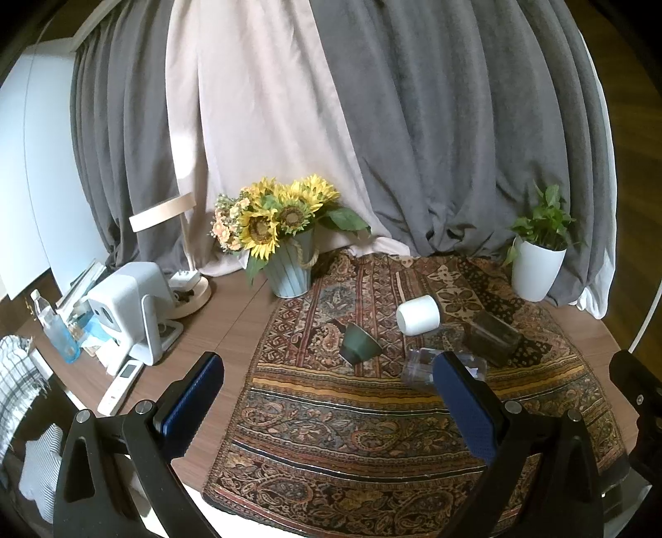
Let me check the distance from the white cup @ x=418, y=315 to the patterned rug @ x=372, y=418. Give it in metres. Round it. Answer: 0.20 metres
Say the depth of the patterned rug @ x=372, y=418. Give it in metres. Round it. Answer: 0.32 metres
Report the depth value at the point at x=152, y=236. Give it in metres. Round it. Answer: 0.71 metres
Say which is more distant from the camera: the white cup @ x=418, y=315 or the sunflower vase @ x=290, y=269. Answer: the sunflower vase
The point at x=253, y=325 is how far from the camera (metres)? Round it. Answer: 0.53 metres
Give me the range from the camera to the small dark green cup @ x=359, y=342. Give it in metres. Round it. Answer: 0.39 metres
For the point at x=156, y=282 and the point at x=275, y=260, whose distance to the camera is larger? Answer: the point at x=275, y=260
